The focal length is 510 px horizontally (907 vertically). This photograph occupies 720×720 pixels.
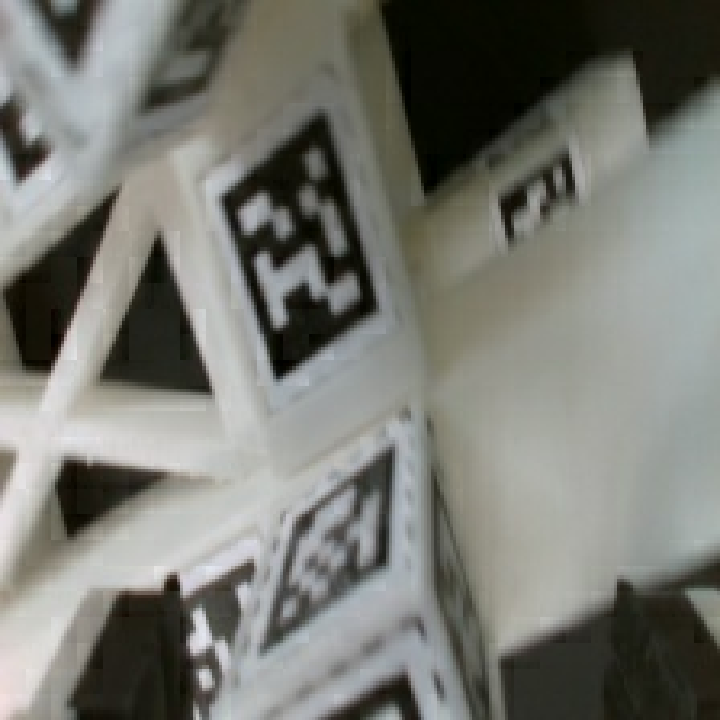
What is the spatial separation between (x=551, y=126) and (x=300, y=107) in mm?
91

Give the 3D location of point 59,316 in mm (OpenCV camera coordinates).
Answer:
(-121, -8, 202)

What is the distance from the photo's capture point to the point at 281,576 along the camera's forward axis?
75mm

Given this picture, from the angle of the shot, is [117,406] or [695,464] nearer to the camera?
[695,464]

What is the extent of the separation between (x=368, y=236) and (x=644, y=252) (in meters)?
0.040

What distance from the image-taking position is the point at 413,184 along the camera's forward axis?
0.557 ft

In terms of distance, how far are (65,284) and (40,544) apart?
0.060 meters

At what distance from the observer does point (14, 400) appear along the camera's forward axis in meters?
0.104

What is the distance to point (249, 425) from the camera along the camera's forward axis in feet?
0.307

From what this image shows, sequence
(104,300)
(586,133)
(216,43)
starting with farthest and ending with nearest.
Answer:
(586,133) → (104,300) → (216,43)

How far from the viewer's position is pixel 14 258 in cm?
9.2

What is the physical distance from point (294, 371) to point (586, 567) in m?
0.051

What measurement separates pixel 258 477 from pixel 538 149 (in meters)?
0.094

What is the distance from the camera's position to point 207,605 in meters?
0.095

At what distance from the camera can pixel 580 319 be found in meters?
0.076

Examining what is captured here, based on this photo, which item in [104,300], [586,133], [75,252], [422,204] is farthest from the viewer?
[75,252]

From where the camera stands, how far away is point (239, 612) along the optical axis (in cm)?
9.4

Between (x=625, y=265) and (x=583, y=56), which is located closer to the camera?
(x=625, y=265)

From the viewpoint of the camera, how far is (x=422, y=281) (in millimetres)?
148

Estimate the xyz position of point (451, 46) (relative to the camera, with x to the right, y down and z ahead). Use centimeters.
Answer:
(2.9, -5.7, 16.8)

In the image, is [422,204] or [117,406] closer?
[117,406]

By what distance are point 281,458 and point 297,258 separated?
20 mm

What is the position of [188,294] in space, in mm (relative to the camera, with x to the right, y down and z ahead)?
(-31, -6, 89)
